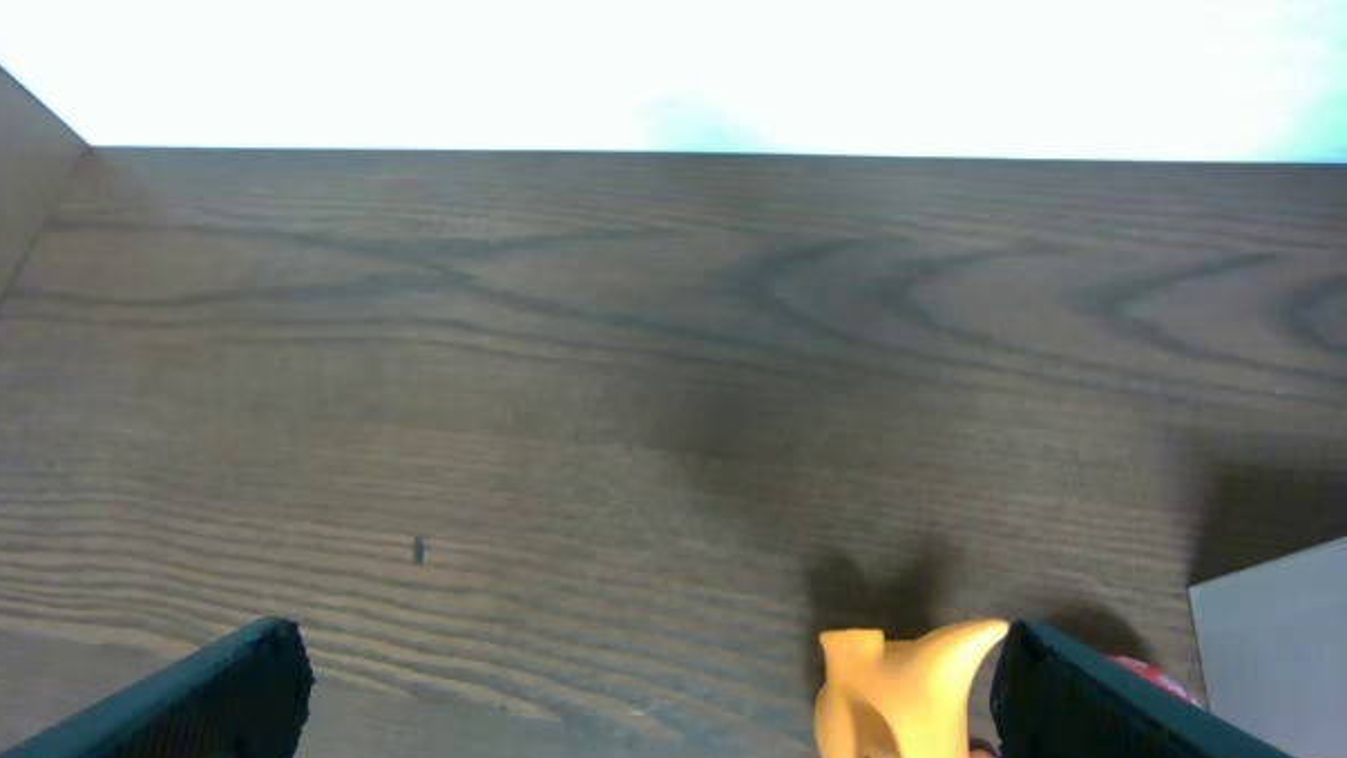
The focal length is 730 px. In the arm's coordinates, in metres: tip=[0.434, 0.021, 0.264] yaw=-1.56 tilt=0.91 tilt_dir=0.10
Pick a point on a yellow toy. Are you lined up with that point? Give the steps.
Yellow toy: at (892, 703)
Going straight down, the gripper lands at: (701, 727)
Offset right in the picture ≈ 0.075 m
Offset up in the picture ≈ 0.006 m
Picture right, in the arm's axes = (cos(yaw), sin(yaw)) = (cos(-1.56), sin(-1.56)) = (0.011, -1.000)
Picture up, in the arm's axes = (-sin(yaw), cos(yaw)) = (1.000, 0.011)
Move = offset right × picture right + offset up × picture up = 0.075 × (0.011, -1.000) + 0.006 × (1.000, 0.011) = (0.007, -0.075) m
New position = tip + move = (0.434, 0.021) + (0.007, -0.075) = (0.441, -0.054) m
Distance to move = √(0.007² + (-0.075)²) = 0.075 m
Lined up (within 0.02 m)? 0.075 ≥ 0.02, so no
